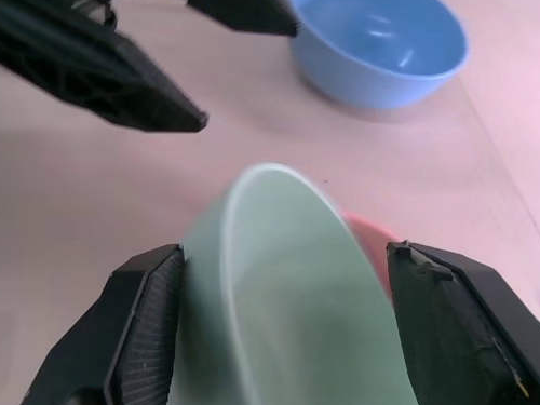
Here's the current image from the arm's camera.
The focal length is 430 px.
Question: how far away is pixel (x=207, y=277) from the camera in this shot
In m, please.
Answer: 0.089 m from the camera.

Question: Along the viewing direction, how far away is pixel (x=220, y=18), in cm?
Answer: Close to 18.2 cm.

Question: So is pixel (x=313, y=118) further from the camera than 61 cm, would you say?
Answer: no

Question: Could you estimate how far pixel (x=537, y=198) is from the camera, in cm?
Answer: About 32.8 cm from the camera.

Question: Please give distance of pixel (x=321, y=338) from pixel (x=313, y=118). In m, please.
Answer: Somewhere around 0.172 m.

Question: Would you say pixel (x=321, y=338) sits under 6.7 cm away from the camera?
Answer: no

